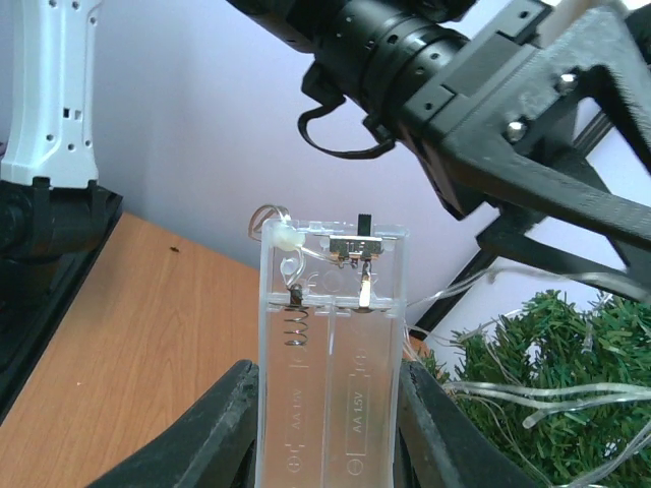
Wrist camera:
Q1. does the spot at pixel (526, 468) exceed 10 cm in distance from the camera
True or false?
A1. True

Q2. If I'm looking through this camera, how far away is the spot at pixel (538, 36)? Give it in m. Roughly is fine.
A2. It's roughly 0.14 m from the lens.

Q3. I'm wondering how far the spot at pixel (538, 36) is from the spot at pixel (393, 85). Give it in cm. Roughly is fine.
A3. ~7 cm

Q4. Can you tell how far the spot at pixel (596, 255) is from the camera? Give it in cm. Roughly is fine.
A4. Roughly 70 cm.

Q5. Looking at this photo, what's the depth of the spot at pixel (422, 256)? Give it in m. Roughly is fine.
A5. I'd estimate 0.90 m.

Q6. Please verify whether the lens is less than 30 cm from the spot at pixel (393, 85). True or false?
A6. True

